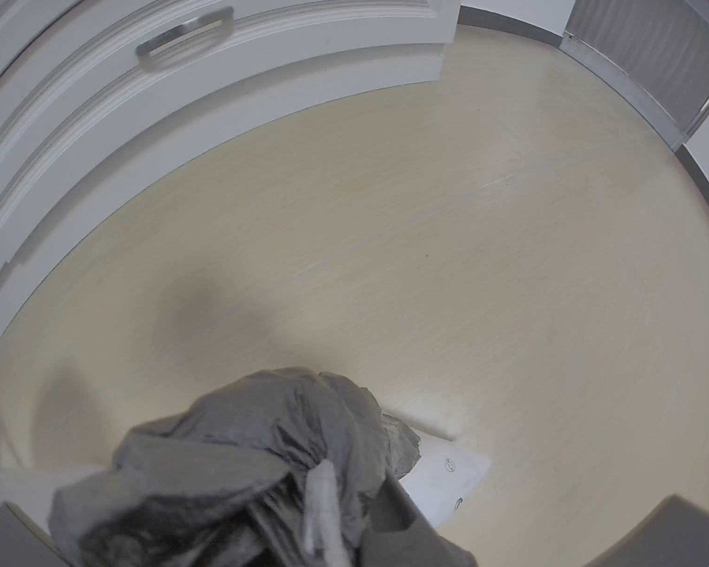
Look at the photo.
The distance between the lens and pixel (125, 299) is 211 mm.
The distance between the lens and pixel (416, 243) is 241 mm.
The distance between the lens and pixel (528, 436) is 169 mm.
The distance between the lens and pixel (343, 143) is 301 mm.
